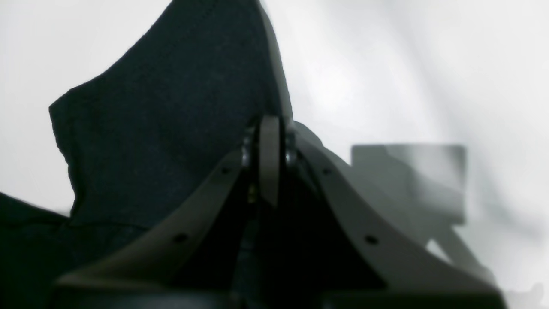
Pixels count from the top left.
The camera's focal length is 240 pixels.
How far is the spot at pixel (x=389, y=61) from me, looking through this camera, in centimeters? Roughly 14.0 centimeters.
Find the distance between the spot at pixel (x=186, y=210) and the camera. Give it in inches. Its depth is about 2.7 inches.
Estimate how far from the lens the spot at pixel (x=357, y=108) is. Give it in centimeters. I'd estimate 14.7 centimeters.
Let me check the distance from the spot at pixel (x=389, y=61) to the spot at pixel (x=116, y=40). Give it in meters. Best guess: 0.205 meters.
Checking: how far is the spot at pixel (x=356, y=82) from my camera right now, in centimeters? The depth is 14.6 centimeters.
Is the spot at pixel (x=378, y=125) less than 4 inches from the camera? No
